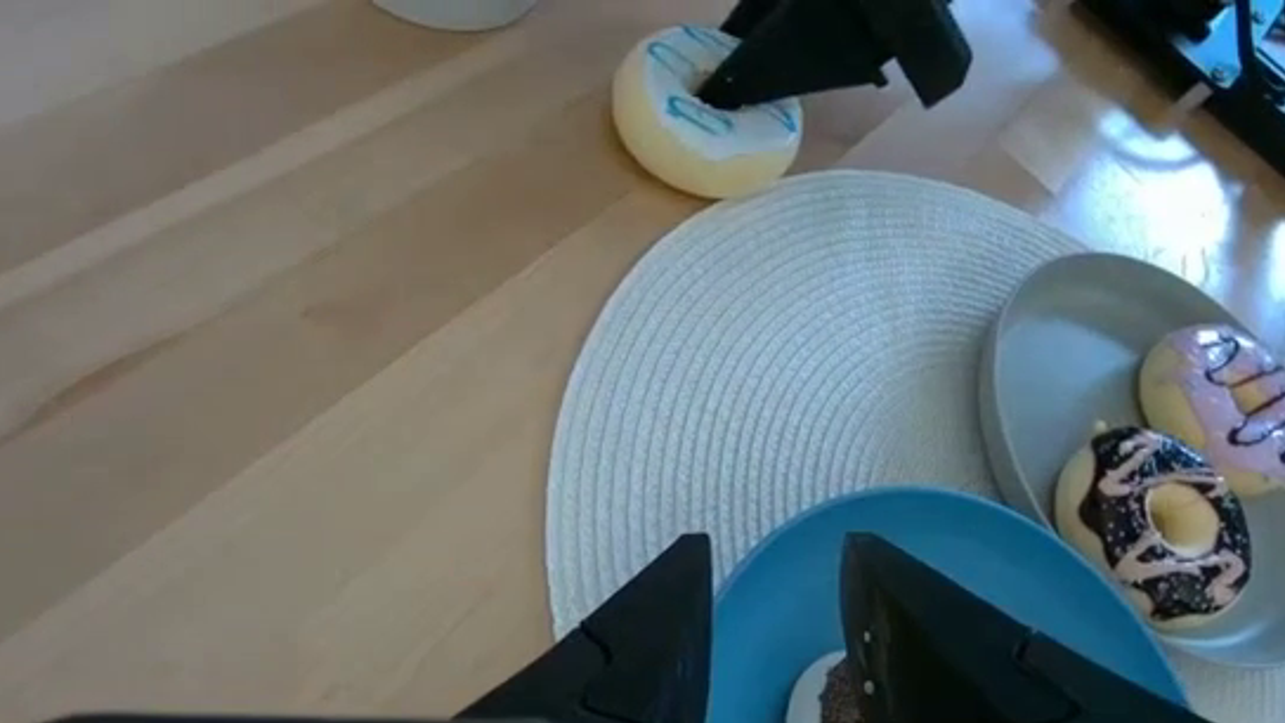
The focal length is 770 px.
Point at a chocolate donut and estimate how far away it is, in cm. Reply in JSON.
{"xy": [1151, 518], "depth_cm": 29.6}
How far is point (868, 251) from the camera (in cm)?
35.0
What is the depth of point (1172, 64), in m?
0.515
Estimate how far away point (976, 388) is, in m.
0.337
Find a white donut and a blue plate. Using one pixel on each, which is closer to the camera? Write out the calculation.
White donut: at (719, 152), depth ≈ 31.4 cm
Blue plate: at (955, 530), depth ≈ 27.3 cm
Compare the depths: 27.3 < 31.4
Closer: blue plate
